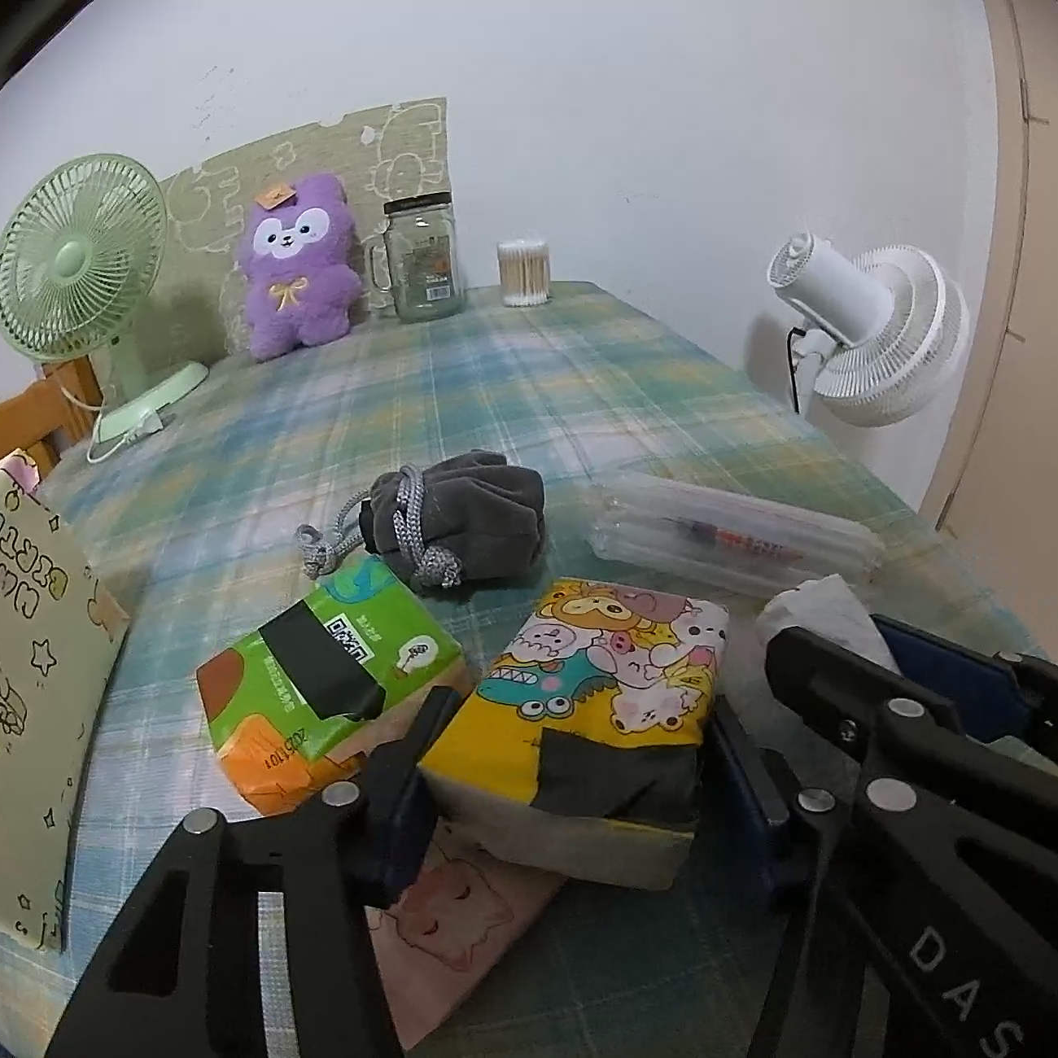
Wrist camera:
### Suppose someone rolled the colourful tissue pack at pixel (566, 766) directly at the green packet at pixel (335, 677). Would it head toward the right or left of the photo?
left

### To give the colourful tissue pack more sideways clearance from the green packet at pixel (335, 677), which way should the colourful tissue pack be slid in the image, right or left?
right

